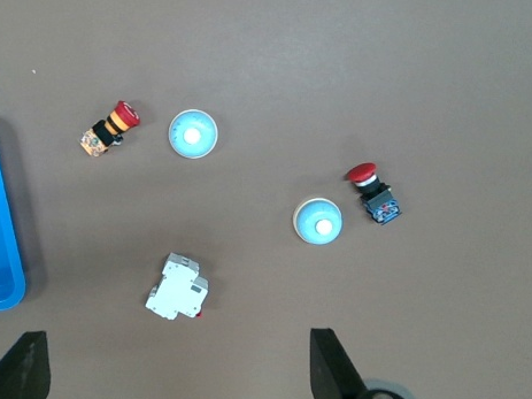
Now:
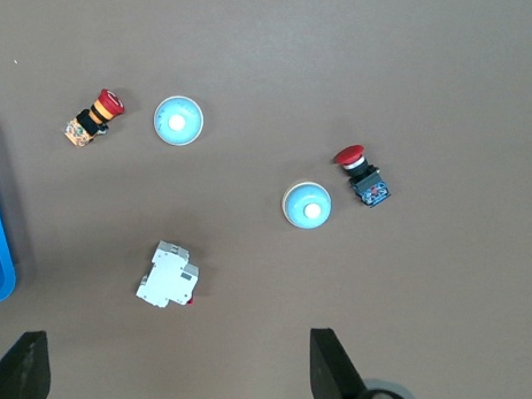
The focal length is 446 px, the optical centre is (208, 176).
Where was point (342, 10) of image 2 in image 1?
[358, 30]
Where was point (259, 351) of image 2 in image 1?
[266, 366]
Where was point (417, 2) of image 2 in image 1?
[431, 24]
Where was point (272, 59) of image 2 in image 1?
[288, 75]
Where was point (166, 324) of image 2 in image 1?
[174, 336]
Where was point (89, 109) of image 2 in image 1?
[105, 120]
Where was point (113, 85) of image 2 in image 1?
[129, 97]
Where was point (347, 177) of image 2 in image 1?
[358, 194]
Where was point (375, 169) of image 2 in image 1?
[386, 187]
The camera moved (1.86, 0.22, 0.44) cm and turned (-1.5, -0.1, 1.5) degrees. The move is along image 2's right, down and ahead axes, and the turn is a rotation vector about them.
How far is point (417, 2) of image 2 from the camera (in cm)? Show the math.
Match in image 1: (431, 24)
Lens distortion: small
Corrected for the turn = (431, 24) rotated by (1.5, 0.1, -1.5) degrees = (430, 5)
Parallax in x = 430 - 417 = 13 px
Pixels from centre = 430 - 208 = 222 px
Depth = (focal length * move right - pixels from centre * move ahead) / parallax = (446 * 1.86 - 222 * 0.44) / 13 = (829.56 - 97.68) / 13 = 731.88 / 13 = 56.3 cm
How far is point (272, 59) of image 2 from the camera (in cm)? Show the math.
Match in image 1: (288, 75)
Lens distortion: small
Corrected for the turn = (288, 75) rotated by (1.5, 0.1, -1.5) degrees = (286, 61)
Parallax in x = 286 - 272 = 14 px
Pixels from centre = 286 - 208 = 78 px
Depth = (focal length * move right - pixels from centre * move ahead) / parallax = (446 * 1.86 - 78 * 0.44) / 14 = (829.56 - 34.32) / 14 = 795.24 / 14 = 56.8 cm
